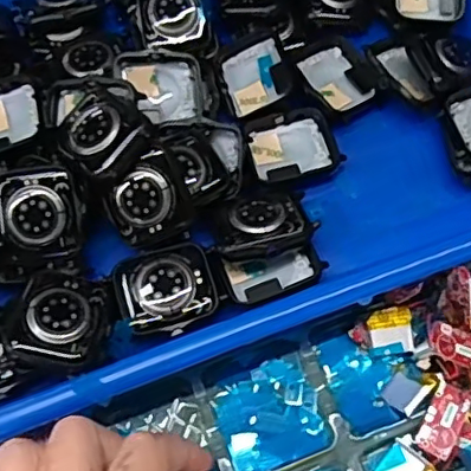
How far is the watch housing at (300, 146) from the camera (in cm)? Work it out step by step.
Edges: (250, 158), (333, 135)
Physical size ≈ 4.1 cm
Size in pixels = √((333 − 250)² + (158 − 135)²) = 86 px
Focal length ≈ 670 px
Depth = focal length × physical size / size in pixels = 670 × 4.1 / 86 = 31.9 cm
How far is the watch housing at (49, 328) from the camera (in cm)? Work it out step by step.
Edges: (3, 322), (109, 322)
Physical size ≈ 4.2 cm
Size in pixels = 109 − 3 = 106 px
Depth = focal length × physical size / size in pixels = 670 × 4.2 / 106 = 26.5 cm
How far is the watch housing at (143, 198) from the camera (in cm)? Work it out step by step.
Edges: (134, 163), (184, 238)
Physical size ≈ 3.8 cm
Size in pixels = √((184 − 134)² + (238 − 163)²) = 90 px
Depth = focal length × physical size / size in pixels = 670 × 3.8 / 90 = 28.3 cm
